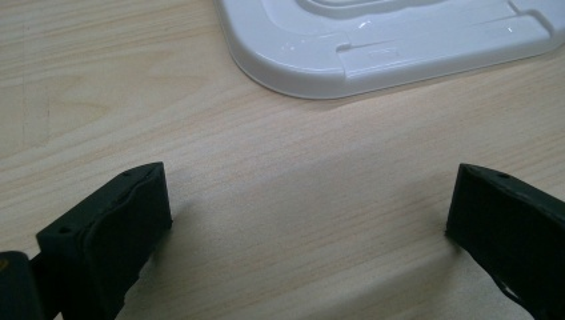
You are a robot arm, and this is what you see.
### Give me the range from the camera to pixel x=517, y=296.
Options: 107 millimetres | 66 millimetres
66 millimetres

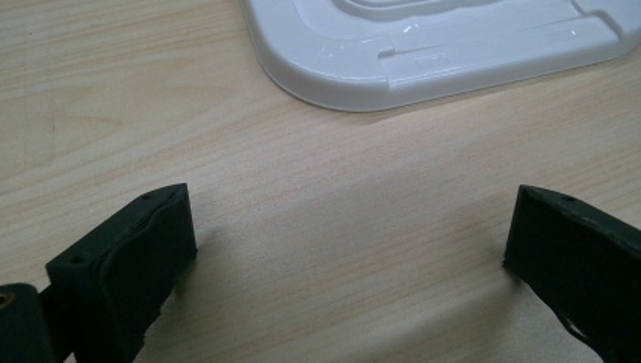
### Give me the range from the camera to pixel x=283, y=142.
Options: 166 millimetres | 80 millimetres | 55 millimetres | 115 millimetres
115 millimetres

